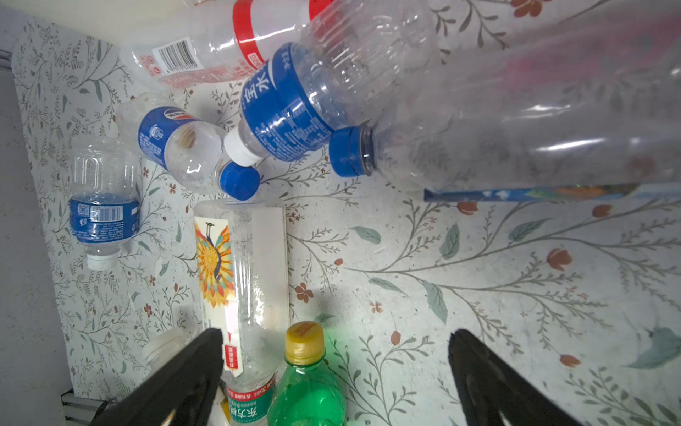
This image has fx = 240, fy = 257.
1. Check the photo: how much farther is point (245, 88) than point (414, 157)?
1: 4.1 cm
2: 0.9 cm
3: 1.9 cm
1
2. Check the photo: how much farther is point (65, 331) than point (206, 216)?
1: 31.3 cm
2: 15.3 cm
1
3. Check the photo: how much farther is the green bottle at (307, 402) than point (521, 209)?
2.3 cm.
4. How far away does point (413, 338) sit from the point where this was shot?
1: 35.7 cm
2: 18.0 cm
2
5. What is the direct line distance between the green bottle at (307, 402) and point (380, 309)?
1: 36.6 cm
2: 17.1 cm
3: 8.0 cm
3
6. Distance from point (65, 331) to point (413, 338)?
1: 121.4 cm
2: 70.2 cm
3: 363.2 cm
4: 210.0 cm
2
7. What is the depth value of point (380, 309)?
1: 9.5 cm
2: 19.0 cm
2
